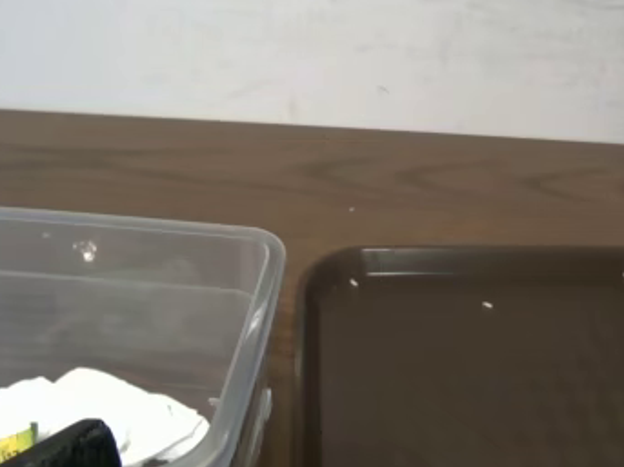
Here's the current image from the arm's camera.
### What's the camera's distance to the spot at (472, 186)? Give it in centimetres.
50.5

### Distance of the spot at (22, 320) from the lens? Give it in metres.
0.316

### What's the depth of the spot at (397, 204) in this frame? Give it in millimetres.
475

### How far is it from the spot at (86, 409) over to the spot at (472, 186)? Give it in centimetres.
35.5

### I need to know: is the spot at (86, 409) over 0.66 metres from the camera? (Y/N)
N

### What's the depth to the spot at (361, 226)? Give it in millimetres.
447

